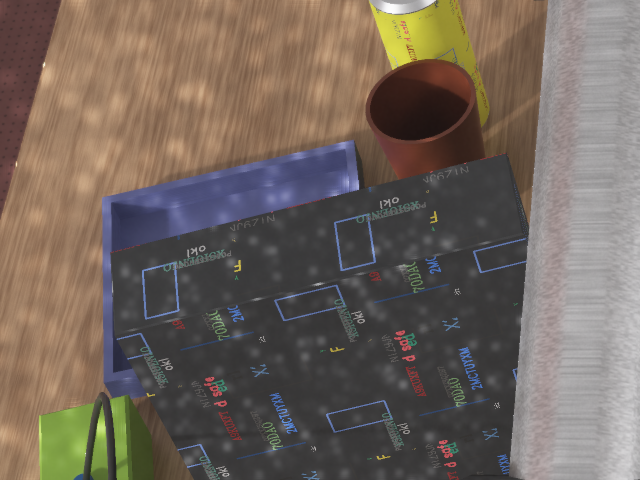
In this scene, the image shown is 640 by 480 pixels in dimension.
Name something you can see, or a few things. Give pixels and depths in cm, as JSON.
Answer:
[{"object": "cup", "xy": [426, 113], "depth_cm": 144.8}]

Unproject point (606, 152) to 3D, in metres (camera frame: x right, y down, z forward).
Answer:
(0.117, -0.036, 0.932)

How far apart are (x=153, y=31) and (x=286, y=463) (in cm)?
53.7

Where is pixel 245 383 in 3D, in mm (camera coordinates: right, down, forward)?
(-37, 72, 1139)

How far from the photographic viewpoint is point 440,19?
142.0 centimetres

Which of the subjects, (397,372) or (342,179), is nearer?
(397,372)

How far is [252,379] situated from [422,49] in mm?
363

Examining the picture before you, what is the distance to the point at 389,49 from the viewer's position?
144.7cm

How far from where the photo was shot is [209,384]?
1.137 metres

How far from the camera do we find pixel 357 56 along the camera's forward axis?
158.0 centimetres

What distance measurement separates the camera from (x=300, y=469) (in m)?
1.200

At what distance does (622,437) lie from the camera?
2.888 ft

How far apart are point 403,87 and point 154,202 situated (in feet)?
0.662

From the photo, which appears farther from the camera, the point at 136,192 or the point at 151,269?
the point at 136,192

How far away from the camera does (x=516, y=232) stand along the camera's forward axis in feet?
3.527

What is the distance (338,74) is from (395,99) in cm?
14.9

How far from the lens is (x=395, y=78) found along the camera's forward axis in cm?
142.3

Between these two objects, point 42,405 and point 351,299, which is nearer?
point 351,299
